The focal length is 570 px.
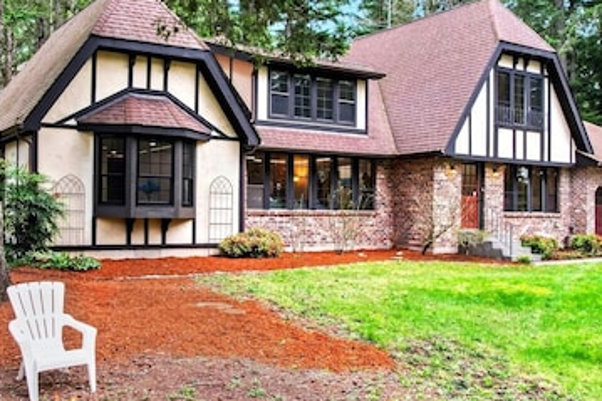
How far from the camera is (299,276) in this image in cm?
1106

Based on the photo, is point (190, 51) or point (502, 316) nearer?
point (502, 316)

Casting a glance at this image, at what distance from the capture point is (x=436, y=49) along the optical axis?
19.3 m

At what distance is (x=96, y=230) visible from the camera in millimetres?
12448

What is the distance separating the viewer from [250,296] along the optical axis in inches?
348

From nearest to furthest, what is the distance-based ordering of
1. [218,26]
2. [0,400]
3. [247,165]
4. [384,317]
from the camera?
[0,400] → [384,317] → [218,26] → [247,165]

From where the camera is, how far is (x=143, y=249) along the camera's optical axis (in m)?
13.0

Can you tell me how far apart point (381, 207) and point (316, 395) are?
1322 cm

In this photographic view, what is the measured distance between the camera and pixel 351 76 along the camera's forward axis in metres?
17.0

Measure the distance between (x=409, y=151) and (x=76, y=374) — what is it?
43.8 feet

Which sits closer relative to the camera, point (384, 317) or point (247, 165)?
point (384, 317)

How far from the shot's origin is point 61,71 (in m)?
11.7

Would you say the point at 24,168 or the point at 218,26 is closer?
the point at 218,26

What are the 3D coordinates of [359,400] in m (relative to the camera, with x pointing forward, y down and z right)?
(4.72, 1.61, 0.45)

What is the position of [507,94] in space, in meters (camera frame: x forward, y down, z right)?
(18.19, -3.26, 6.24)

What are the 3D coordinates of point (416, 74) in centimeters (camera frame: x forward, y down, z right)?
(1926, -418, 376)

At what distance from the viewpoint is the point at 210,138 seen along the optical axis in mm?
13354

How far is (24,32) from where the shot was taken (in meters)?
26.9

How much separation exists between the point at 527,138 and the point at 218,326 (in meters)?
14.7

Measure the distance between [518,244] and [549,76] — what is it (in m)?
5.78

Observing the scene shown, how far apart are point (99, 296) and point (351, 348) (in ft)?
12.5

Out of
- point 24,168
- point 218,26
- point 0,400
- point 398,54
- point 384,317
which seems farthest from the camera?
point 398,54

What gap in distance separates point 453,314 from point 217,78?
320 inches
